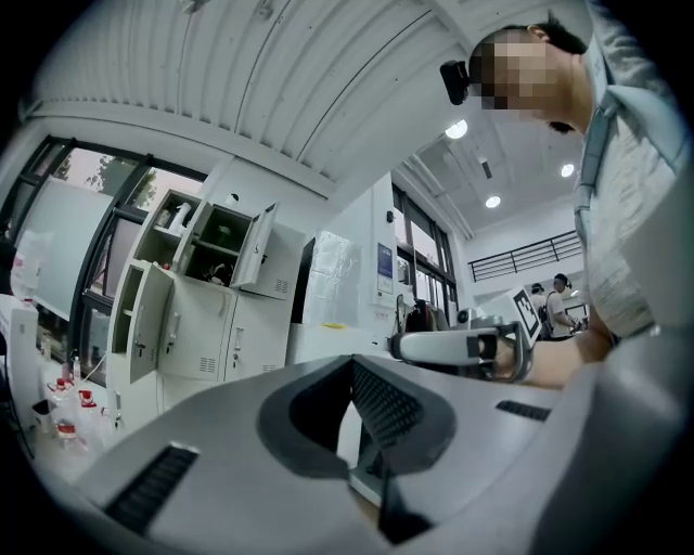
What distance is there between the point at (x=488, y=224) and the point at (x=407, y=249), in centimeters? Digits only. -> 421.8
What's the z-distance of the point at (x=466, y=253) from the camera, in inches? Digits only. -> 204.5
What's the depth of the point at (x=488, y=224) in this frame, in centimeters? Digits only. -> 454.9
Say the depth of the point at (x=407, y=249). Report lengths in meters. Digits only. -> 3.089
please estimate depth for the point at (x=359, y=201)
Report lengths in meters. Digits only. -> 2.158
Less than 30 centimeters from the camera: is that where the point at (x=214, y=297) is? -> No.
